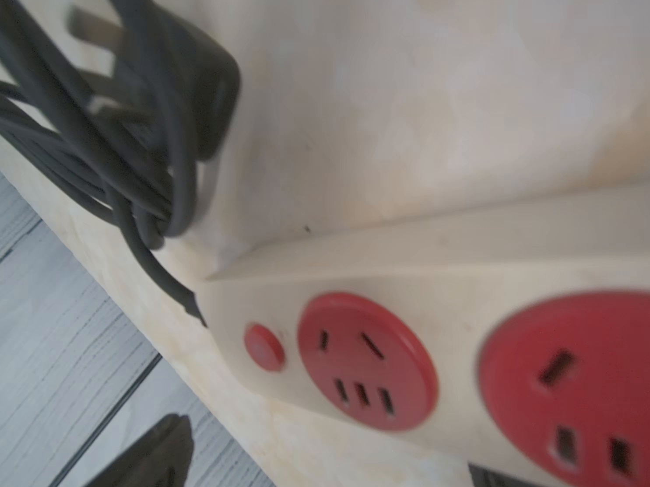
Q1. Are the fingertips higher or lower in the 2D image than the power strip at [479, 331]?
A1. Lower

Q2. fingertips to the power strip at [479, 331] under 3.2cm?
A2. No

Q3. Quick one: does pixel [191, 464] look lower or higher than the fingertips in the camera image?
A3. Lower

